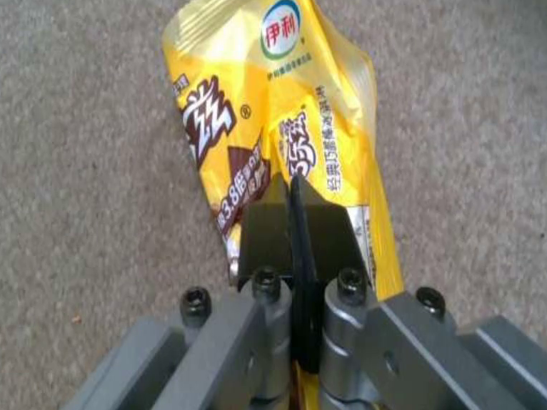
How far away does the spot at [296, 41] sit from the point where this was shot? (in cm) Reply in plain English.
From the viewpoint of this photo, the spot at [296, 41] is 15.1 centimeters away.
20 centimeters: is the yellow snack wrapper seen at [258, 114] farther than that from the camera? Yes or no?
no
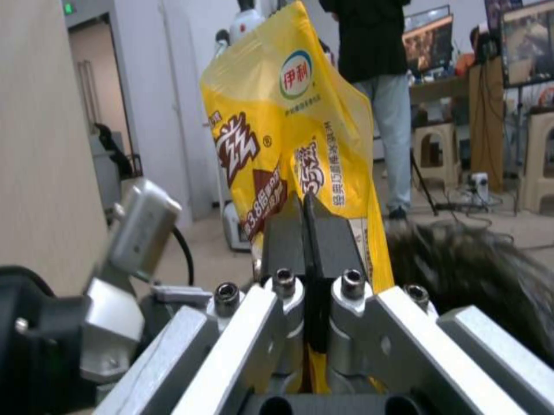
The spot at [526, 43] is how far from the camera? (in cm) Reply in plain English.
The depth of the spot at [526, 43] is 153.8 centimeters.
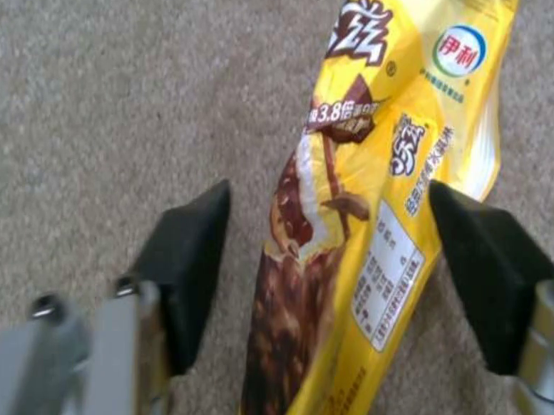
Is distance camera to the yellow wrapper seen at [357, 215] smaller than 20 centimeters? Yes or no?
yes
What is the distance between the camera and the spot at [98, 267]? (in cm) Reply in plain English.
Measured from the camera, the spot at [98, 267] is 15.2 centimeters away.
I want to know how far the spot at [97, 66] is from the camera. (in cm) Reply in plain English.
Seen from the camera, the spot at [97, 66] lies at a depth of 16.9 centimeters.
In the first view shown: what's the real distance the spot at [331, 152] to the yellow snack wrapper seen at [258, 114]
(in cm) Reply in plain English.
Measured in 3D, the distance from the spot at [331, 152] to the yellow snack wrapper seen at [258, 114] is 3.4 centimeters.
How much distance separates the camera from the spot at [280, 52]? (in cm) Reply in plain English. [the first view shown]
The distance from the camera to the spot at [280, 52] comes out to 15.2 centimeters.
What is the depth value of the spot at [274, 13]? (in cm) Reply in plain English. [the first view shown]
The spot at [274, 13] lies at roughly 15.2 centimeters from the camera.
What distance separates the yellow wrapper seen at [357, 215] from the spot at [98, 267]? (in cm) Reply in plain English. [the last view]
As the crow flies, the yellow wrapper seen at [357, 215] to the spot at [98, 267] is 11.0 centimeters.
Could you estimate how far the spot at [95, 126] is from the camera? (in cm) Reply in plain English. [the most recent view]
The scene depth at the spot at [95, 126] is 16.3 centimeters.
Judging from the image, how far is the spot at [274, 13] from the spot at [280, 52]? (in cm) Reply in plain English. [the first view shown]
Between the spot at [274, 13] and the spot at [280, 52], the distance is 1.3 centimeters.
